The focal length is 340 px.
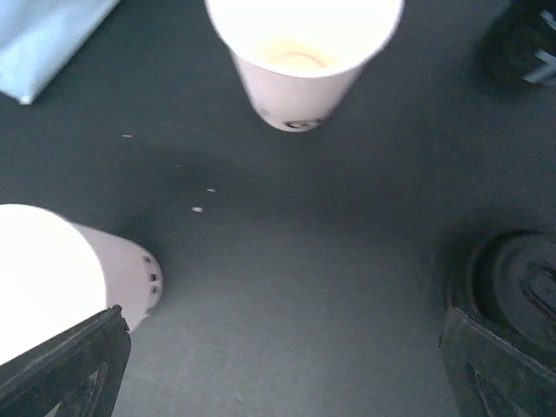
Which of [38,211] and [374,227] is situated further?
[374,227]

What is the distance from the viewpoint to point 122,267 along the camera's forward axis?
0.170m

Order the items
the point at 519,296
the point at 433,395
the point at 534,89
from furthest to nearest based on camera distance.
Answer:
1. the point at 534,89
2. the point at 433,395
3. the point at 519,296

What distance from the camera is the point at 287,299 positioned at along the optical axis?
245 millimetres

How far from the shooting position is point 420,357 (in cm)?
24.0

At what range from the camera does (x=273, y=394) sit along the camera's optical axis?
237 mm

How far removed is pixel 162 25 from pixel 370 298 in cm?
26.8

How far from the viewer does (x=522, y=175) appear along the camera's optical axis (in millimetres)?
255

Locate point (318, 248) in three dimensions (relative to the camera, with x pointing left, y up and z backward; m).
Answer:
(-0.032, -0.029, -0.250)

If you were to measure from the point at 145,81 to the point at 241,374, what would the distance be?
0.766ft

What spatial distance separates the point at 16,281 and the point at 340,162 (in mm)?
207

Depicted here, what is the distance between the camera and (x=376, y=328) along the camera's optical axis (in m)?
0.242

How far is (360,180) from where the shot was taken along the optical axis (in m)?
0.255

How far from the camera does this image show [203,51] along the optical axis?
0.269 meters

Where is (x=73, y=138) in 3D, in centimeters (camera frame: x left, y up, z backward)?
(15.6, 5.5, -26.1)

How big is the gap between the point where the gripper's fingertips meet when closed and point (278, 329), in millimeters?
156

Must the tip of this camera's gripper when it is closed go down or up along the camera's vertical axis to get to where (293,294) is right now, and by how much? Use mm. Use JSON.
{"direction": "down", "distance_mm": 28}

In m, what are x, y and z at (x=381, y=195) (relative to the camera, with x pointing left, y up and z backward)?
(-0.080, 0.011, -0.254)

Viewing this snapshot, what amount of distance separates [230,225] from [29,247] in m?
0.131

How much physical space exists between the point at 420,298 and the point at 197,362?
16.7 cm

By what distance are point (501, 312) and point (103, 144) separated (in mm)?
294

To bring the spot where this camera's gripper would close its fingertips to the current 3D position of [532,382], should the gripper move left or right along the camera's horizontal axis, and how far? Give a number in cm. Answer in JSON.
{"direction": "right", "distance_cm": 4.4}

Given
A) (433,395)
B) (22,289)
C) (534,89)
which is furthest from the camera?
(534,89)

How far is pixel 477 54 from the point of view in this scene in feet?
0.876

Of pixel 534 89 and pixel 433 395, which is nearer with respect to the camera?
pixel 433 395

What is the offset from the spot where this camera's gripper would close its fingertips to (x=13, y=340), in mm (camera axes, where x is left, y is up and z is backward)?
(109, -20, -41)

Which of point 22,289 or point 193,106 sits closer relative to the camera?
point 22,289
